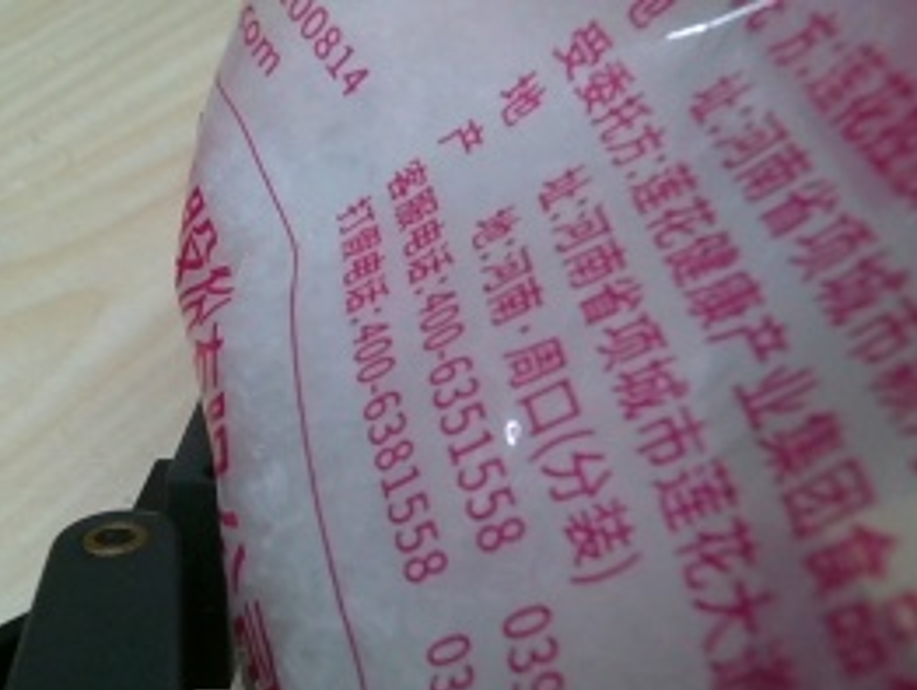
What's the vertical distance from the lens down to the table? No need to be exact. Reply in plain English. It's 0.12m up.
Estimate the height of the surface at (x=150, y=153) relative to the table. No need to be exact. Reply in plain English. It's 0.00m up.
